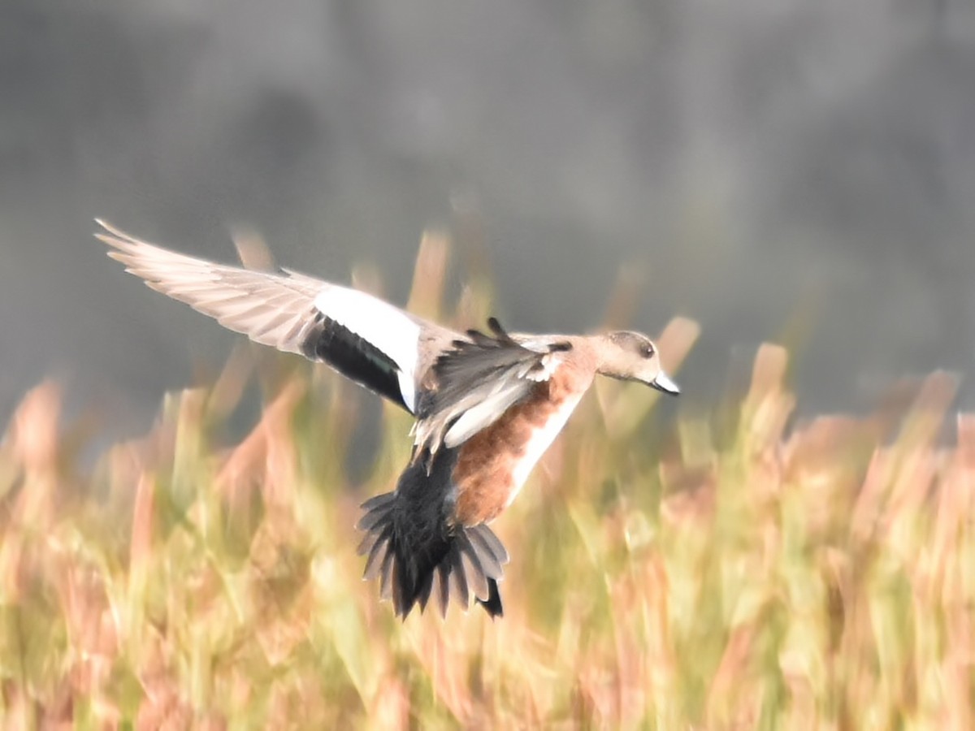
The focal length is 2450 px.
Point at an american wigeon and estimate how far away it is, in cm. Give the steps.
Pixel: (428, 381)
Edges: (101, 221), (526, 474)
Size in pixels = sqrt((526 - 101)**2 + (474 - 221)**2) = 495 px
Actual size ~ 46.0 cm
Depth = focal length * actual size / size in pixels = 2450 * 46.0 / 495 = 227.7 cm
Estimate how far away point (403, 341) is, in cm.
227.3
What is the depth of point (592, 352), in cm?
227.1
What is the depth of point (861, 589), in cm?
232.5
